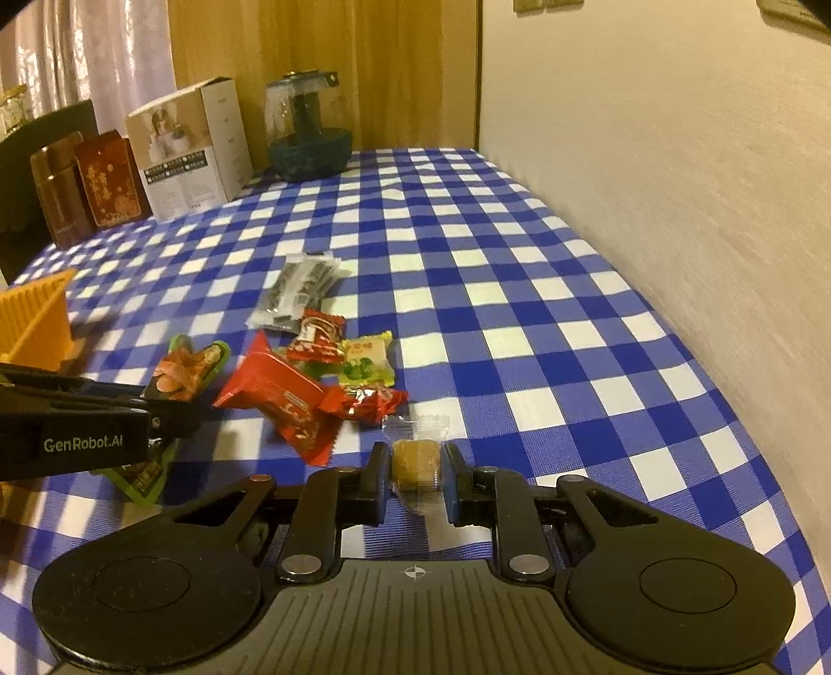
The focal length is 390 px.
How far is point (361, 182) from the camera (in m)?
0.489
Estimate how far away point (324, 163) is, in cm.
49.0
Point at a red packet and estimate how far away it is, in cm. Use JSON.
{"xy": [269, 385], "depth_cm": 17.6}
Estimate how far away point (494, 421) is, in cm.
20.1
